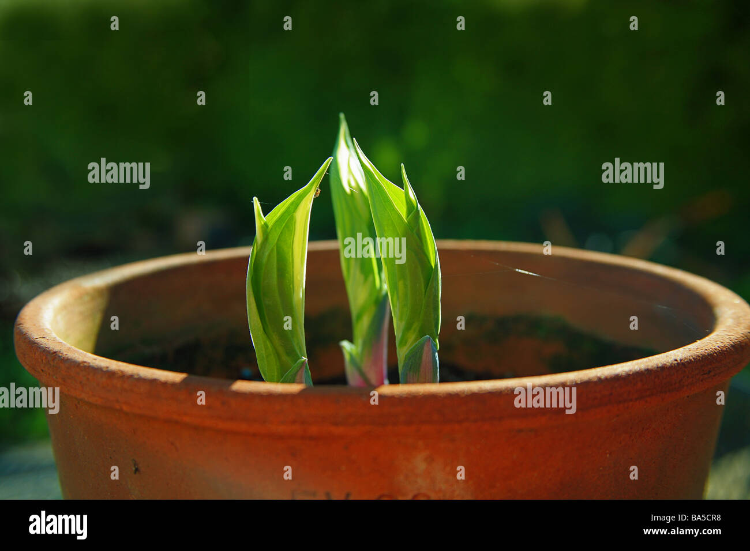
Q: What is the real-world size of the green hosta shoot at pixel x=360, y=268 at its longest?
A: 11 cm
B: 23 cm
C: 5 cm
A: A
